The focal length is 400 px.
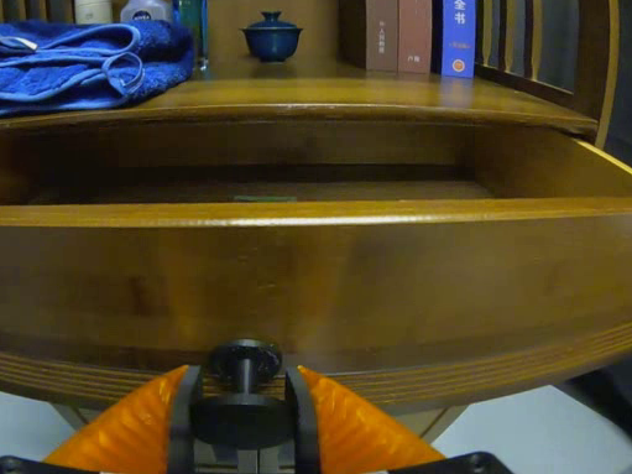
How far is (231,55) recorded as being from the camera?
509mm

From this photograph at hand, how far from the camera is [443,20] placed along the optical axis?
357 millimetres

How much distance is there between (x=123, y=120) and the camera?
0.709ft

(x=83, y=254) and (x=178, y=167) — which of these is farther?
(x=178, y=167)

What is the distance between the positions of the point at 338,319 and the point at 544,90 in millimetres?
321

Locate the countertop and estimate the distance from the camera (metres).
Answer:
(312,98), 0.245 metres

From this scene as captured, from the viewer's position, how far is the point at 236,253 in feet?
0.407

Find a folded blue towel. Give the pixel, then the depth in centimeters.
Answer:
(57, 69), 20.4 centimeters

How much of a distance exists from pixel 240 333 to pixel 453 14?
41.5cm

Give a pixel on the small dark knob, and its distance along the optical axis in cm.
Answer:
(245, 361), 13.8 cm

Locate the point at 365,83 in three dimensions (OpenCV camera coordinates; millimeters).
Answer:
(44, -141, 306)

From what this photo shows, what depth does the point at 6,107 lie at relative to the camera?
0.205 meters

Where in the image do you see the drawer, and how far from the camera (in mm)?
(262, 277), 130 mm

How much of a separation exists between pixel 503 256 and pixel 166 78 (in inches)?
10.22

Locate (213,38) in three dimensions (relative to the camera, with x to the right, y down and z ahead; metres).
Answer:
(-0.134, -0.318, 0.490)

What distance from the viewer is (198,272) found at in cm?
12.6

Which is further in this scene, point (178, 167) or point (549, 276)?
point (178, 167)

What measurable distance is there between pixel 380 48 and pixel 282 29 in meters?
0.110

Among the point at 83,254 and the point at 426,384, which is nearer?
the point at 83,254

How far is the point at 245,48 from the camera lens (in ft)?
1.659

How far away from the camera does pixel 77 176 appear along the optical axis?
14.80 inches
